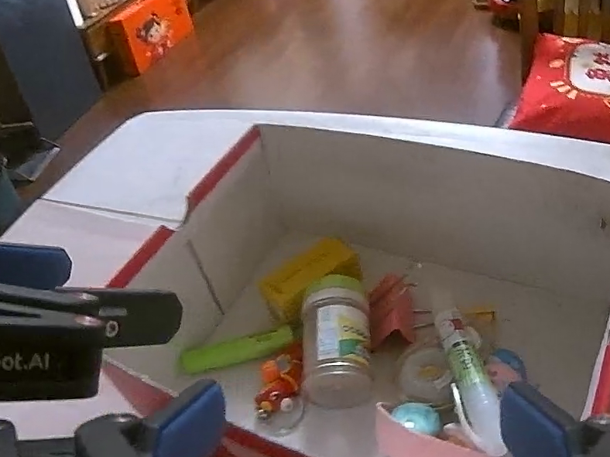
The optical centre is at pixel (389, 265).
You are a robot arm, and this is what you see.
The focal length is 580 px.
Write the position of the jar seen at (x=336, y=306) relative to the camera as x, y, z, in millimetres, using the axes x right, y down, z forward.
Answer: (-19, 32, 367)
